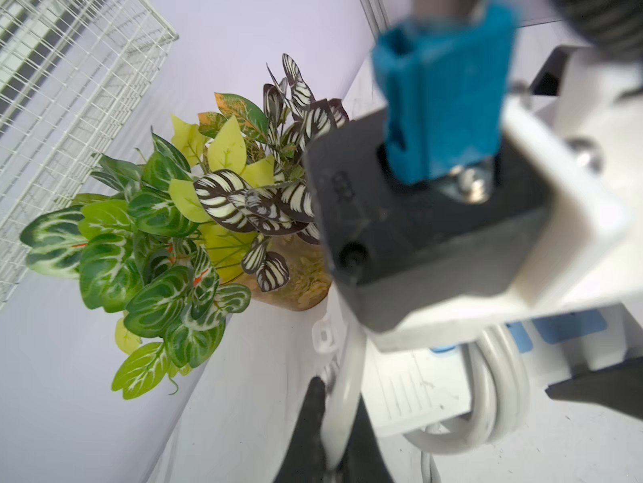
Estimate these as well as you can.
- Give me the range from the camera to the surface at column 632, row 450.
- around 8.3 inches
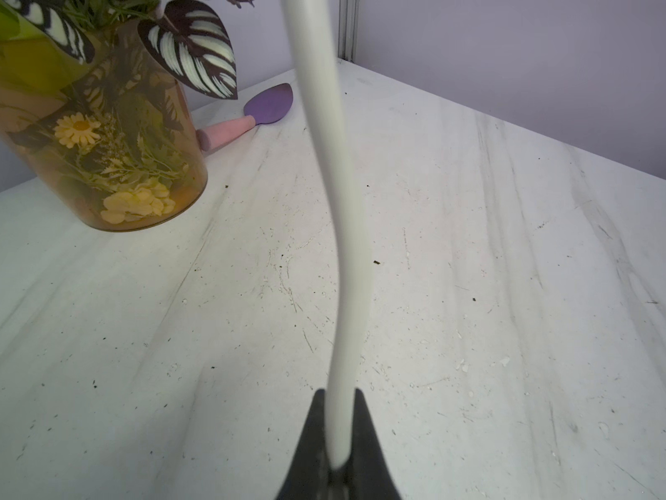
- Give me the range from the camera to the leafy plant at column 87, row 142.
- around 9.1 inches
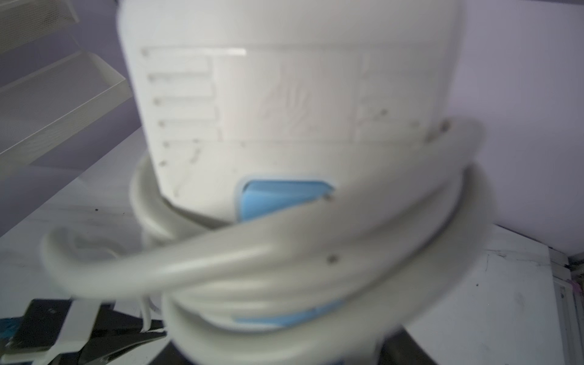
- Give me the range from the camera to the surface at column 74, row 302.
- around 7.6 inches
